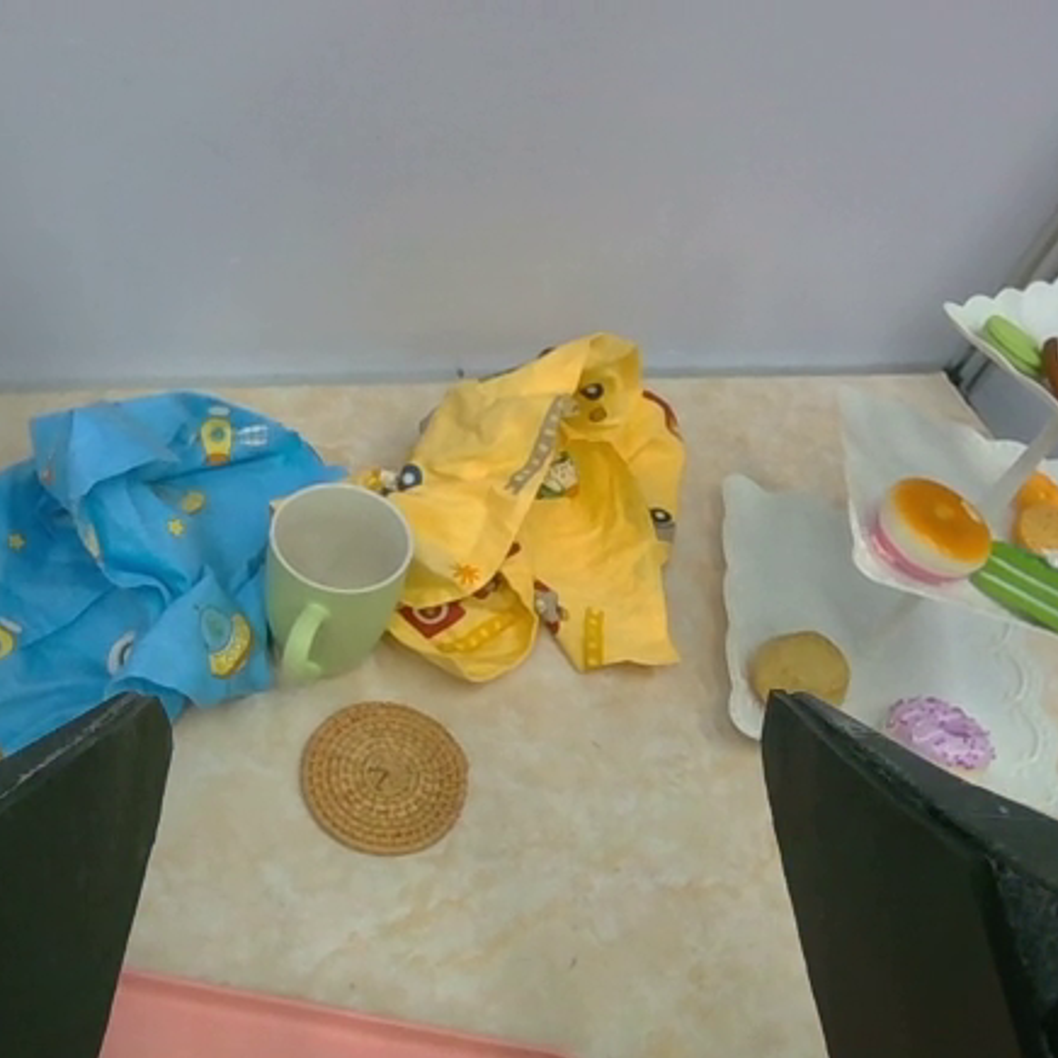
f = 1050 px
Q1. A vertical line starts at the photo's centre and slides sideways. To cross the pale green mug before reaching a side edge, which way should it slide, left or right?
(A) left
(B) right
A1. A

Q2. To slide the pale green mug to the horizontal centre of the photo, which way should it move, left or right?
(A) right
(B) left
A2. A

